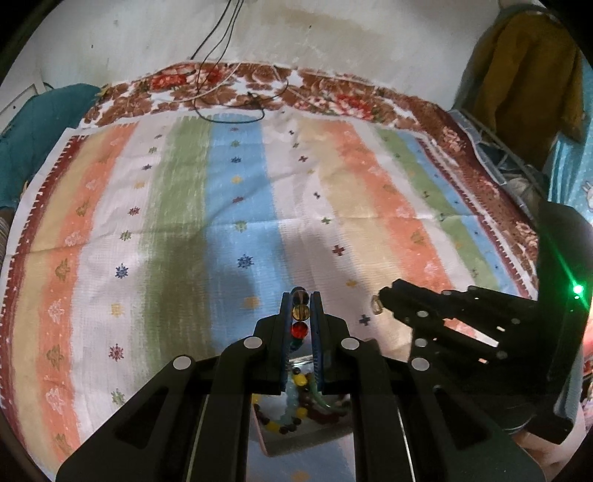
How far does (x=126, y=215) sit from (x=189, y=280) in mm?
174

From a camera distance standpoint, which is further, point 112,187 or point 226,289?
point 112,187

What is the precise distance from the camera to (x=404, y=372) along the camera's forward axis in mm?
64

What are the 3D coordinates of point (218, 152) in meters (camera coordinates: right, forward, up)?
(-0.169, 0.423, 0.189)

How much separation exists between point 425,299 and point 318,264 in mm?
193

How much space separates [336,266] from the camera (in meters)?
0.33

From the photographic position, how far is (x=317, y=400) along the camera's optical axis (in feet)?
0.70

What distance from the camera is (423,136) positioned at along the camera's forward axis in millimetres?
769

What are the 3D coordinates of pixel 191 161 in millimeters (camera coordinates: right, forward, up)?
(-216, 393, 163)

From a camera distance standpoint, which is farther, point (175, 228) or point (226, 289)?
point (175, 228)

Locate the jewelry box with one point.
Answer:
[297, 441]

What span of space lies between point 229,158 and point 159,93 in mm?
461

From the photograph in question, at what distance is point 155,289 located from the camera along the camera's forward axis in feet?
0.82

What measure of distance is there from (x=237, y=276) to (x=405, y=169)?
1.748 ft

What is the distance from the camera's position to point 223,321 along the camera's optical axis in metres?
0.25

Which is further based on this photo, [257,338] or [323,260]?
[323,260]

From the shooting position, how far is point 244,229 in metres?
0.33

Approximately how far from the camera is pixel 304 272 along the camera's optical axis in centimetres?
31.6
